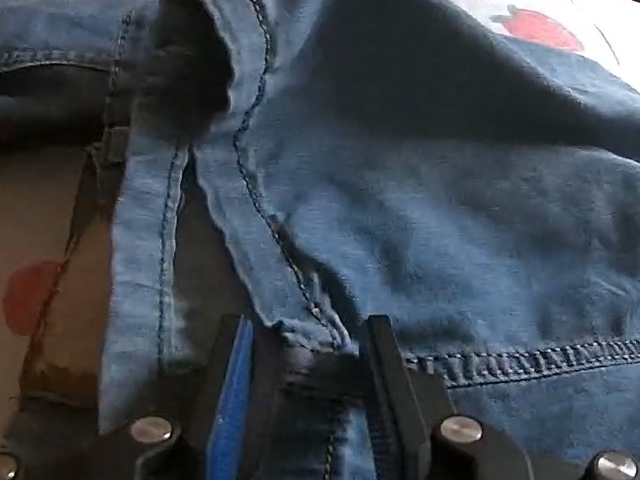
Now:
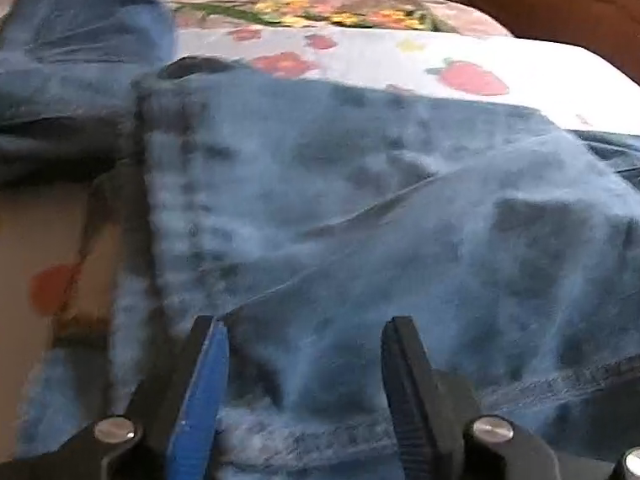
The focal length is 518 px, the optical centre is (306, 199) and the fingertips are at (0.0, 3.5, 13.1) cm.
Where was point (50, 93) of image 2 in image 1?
[32, 37]
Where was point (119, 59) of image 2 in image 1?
out of view
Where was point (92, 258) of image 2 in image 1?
[72, 265]
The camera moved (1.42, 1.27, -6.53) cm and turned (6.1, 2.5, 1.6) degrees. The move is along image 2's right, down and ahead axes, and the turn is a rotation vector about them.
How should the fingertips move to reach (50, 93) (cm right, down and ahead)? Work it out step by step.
Same point in image 1: (32, 37)
Lens distortion: too large to triangulate
Depth by eye: about 27.0 cm
Right of the camera: about -14.9 cm
Down from the camera: about -6.1 cm
Offset = (right, down, depth) - fingertips = (-14.9, -6.1, 27.0) - (0.0, 3.5, 13.1) = (-14.9, -9.6, 13.9) cm
Between the fingers? no
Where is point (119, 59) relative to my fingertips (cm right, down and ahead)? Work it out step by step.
Same point in image 1: out of view, so can't triangulate
Depth by eye: about 32.9 cm
Right of the camera: about -12.8 cm
Down from the camera: about -9.6 cm
Offset = (right, down, depth) - fingertips = (-12.8, -9.6, 32.9) - (0.0, 3.5, 13.1) = (-12.8, -13.1, 19.8) cm
Between the fingers? no
